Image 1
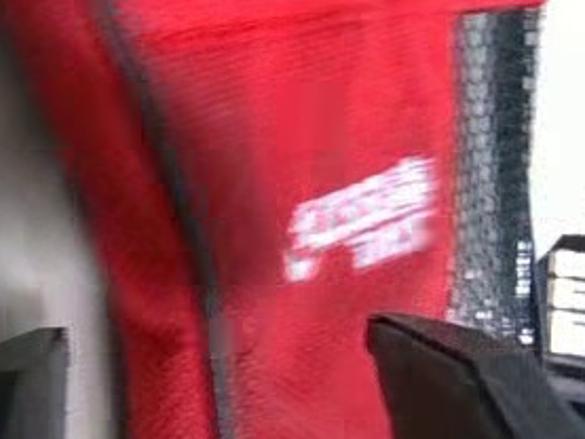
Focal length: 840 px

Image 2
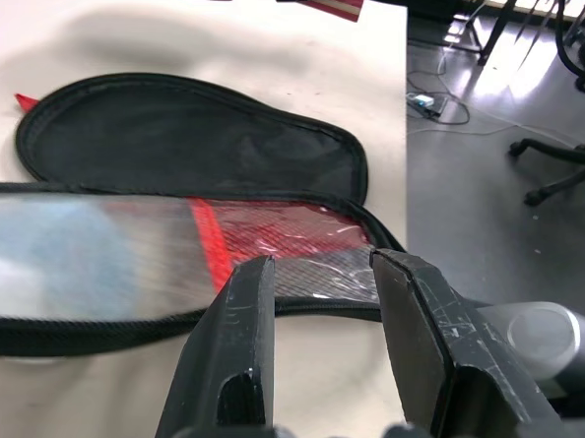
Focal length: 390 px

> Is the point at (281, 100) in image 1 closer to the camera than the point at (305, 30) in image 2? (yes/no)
Yes.
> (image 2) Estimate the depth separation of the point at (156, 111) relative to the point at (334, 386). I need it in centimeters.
12.3
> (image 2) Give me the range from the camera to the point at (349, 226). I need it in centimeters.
24.8
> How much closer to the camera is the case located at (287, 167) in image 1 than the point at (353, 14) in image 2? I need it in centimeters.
23.4
